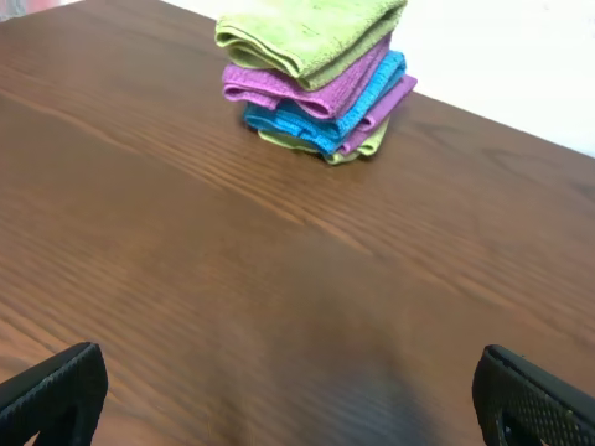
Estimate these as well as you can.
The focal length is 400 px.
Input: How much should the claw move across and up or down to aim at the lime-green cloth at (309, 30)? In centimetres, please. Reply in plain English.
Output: 1.9 cm to the right and 7.0 cm up should do it.
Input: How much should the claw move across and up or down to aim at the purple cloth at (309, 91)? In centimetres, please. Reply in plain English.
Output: 1.9 cm to the right and 2.5 cm up should do it.
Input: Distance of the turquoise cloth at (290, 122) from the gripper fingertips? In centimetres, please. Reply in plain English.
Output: About 30.8 cm straight-line.
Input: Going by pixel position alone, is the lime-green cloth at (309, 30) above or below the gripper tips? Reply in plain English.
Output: The lime-green cloth at (309, 30) appears above the gripper tips in the camera image.
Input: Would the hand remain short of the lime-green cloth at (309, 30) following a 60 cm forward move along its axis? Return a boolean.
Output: false
